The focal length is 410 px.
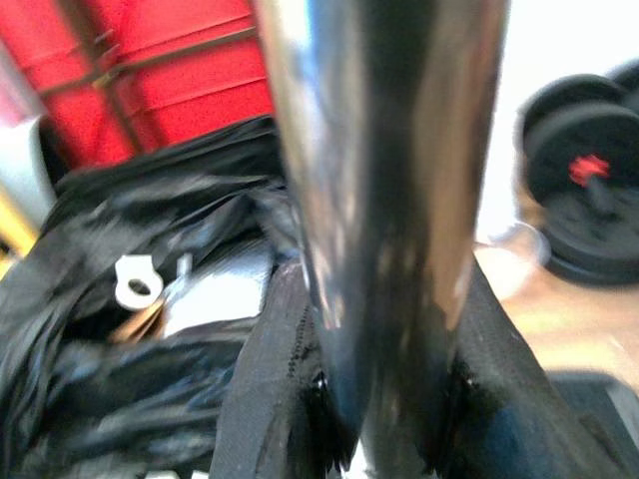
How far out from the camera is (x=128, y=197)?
0.717 m

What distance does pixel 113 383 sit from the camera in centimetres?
50.8

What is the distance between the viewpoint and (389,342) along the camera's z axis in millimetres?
61

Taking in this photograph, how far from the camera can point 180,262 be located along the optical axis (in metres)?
0.671

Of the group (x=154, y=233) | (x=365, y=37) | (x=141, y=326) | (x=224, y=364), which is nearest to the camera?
(x=365, y=37)

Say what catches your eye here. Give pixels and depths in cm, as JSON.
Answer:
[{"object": "black bag", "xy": [150, 330], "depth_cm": 60.8}]

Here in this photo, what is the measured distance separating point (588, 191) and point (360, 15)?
0.776 meters

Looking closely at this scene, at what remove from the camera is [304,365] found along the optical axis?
0.202ft

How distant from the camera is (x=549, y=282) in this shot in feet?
2.181

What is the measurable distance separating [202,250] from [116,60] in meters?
0.539

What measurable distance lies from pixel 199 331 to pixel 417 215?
18.53 inches

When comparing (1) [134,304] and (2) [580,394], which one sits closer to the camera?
(2) [580,394]

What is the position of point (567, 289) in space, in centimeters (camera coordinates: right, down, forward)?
(39.7, 8.8, 64.7)

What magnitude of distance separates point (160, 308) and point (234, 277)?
0.121 metres

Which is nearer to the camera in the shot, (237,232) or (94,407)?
(94,407)

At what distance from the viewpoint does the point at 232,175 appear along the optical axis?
2.339 feet

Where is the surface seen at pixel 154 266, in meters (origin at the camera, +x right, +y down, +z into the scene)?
(-0.282, 0.055, 0.698)

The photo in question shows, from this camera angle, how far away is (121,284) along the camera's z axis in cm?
66.3
